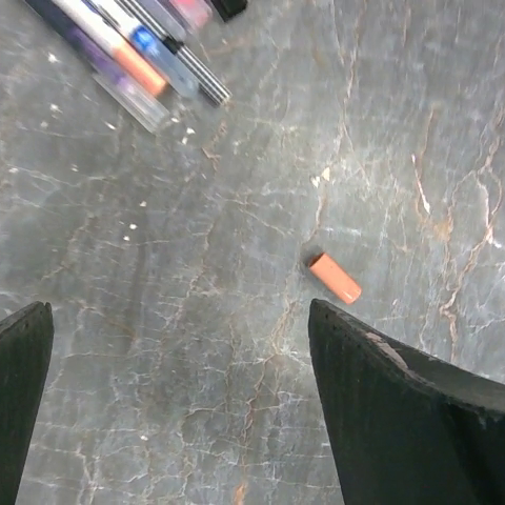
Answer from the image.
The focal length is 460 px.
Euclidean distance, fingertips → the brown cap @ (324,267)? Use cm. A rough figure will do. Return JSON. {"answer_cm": 12}
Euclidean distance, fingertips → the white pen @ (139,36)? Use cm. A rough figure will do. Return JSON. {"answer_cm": 16}
